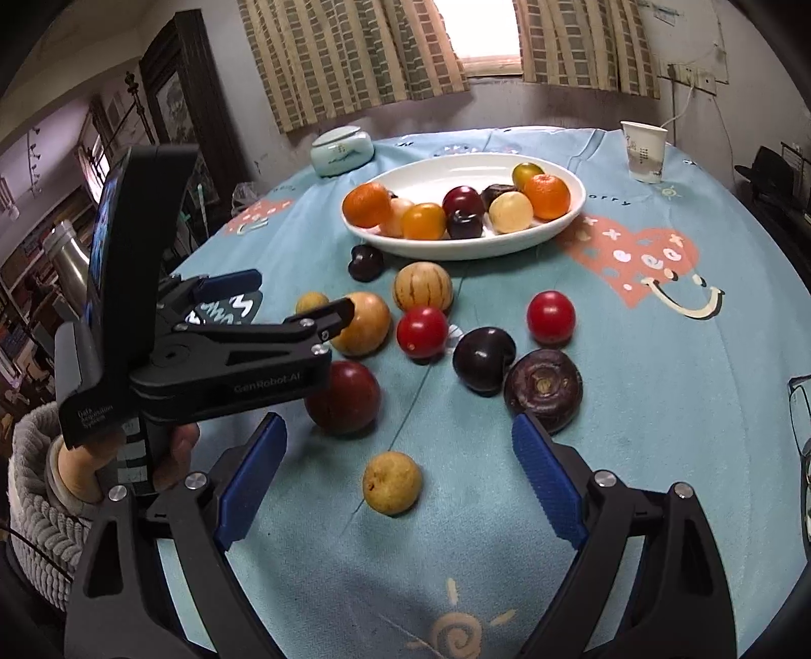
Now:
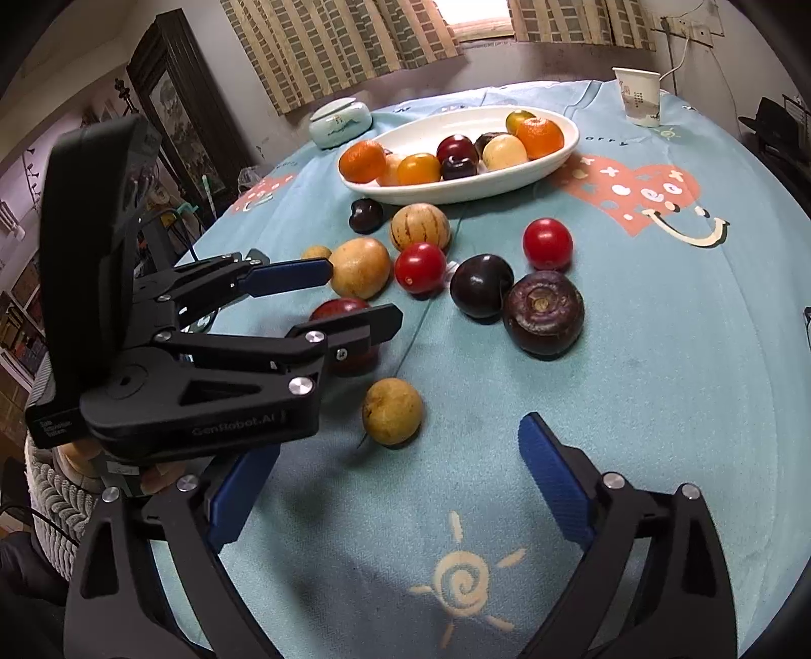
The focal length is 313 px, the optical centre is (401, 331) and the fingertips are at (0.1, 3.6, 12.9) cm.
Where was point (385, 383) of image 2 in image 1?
[387, 458]
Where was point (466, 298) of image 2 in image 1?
[468, 370]
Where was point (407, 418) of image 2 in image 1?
[409, 493]
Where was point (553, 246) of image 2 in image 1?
[556, 321]
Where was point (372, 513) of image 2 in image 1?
[370, 575]
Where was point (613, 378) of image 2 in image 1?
[603, 456]
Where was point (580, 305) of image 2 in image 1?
[579, 386]
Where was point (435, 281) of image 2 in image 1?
[437, 347]
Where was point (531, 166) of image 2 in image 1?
[538, 230]
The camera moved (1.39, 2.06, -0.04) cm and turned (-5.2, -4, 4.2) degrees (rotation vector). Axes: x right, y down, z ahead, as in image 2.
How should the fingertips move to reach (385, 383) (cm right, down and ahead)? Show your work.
Same point in image 1: (387, 458)
Lens distortion: too large to triangulate
Depth by eye: about 13.2 cm
Right of the camera = (x - centre x) * depth / focal length = (385 - 401) * 13.2 / 313 = -0.7 cm
Down from the camera = (y - centre y) * depth / focal length = (383 - 331) * 13.2 / 313 = 2.2 cm
Offset = (right, down, depth) - fingertips = (-0.7, 2.2, 13.2) - (0.1, 3.6, 12.9) = (-0.8, -1.4, 0.3) cm
Between the fingers? maybe
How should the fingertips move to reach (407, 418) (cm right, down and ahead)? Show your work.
Same point in image 1: (409, 493)
Lens distortion: too large to triangulate
Depth by eye: about 12.4 cm
Right of the camera: about 0.3 cm
Down from the camera: about 3.6 cm
Offset = (right, down, depth) - fingertips = (0.3, 3.6, 12.4) - (0.1, 3.6, 12.9) = (0.2, 0.0, -0.5) cm
Between the fingers? yes
